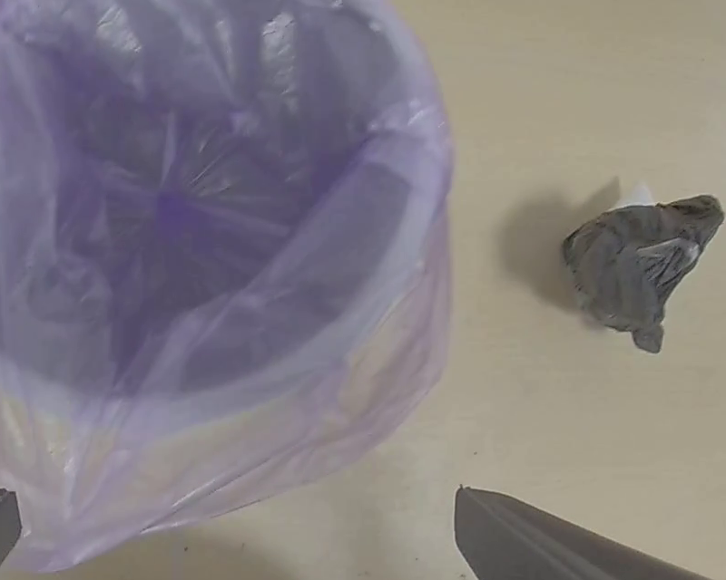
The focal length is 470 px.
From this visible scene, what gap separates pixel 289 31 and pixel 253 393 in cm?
16.6

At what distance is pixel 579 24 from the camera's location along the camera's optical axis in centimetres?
49.4

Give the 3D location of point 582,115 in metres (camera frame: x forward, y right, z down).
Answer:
(0.473, 0.235, -0.175)

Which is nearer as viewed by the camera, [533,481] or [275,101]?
[275,101]

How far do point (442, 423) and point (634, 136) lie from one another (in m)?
0.362

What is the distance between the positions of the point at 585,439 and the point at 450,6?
17.67 inches

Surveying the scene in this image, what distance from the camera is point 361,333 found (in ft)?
0.526

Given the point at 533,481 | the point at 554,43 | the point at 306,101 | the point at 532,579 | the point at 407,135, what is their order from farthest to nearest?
the point at 554,43 → the point at 533,481 → the point at 306,101 → the point at 407,135 → the point at 532,579

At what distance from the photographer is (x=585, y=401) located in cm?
43.1

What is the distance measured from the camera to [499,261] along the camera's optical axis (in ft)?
1.425

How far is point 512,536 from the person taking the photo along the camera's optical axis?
82 mm

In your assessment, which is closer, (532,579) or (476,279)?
(532,579)

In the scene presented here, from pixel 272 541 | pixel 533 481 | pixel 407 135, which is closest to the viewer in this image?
pixel 407 135

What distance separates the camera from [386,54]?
0.186 meters

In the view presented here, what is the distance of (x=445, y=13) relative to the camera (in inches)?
18.40

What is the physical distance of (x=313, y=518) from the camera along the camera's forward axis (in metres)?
0.377

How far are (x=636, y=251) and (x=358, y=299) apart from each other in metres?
0.235

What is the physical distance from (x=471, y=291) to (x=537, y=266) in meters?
0.070

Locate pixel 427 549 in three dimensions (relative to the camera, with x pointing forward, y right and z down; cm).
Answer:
(39.0, 6.5, 22.2)

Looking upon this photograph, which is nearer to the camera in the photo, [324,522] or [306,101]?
[306,101]

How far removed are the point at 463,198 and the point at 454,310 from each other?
102mm

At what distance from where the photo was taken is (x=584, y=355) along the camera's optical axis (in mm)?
436

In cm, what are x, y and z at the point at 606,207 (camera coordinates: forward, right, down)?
(46.2, 24.6, -7.8)
